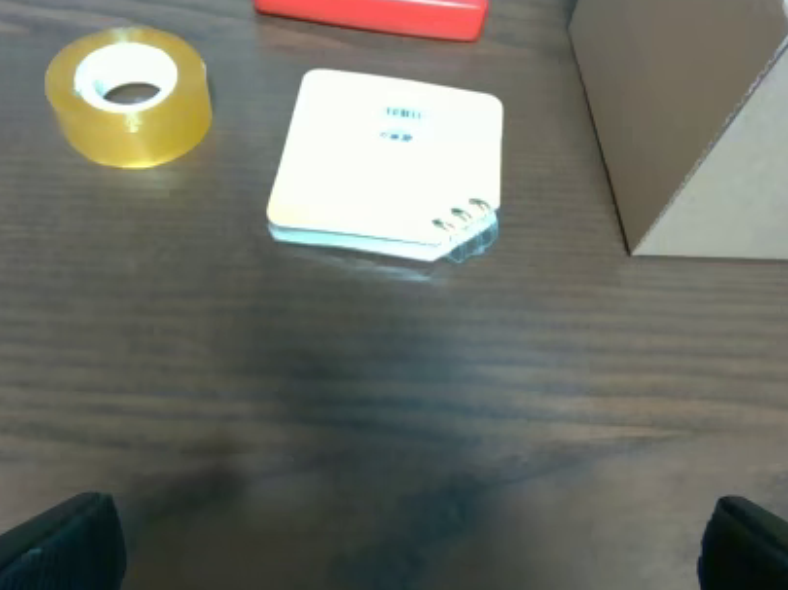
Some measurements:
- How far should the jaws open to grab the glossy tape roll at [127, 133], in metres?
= 0.05
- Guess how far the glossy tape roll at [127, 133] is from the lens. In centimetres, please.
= 22
